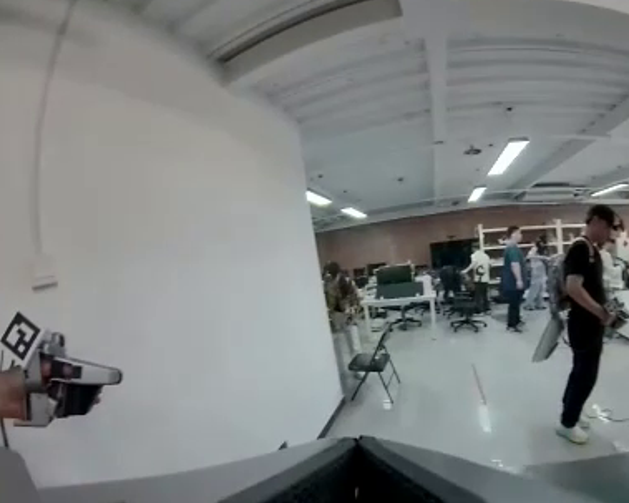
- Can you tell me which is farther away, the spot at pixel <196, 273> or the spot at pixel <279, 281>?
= spot at pixel <279, 281>
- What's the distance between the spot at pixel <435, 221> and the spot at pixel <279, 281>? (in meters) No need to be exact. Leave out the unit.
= 4.1
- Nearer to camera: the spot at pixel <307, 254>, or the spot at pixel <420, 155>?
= spot at pixel <307, 254>
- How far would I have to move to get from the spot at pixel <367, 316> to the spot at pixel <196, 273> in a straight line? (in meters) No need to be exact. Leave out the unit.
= 3.4
